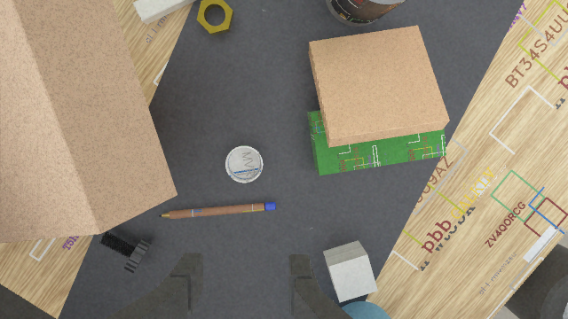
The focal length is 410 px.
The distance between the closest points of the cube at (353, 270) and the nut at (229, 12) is 0.209 meters.
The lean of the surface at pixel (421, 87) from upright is 60°.
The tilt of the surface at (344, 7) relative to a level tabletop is 90°.
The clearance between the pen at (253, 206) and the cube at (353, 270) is 0.059 meters.
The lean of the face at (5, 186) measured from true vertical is 57°.
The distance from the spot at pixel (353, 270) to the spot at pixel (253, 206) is 0.100 meters.
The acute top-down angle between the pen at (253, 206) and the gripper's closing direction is 5°.
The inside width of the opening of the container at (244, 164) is 0.029 meters.
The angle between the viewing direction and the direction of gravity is 9°.
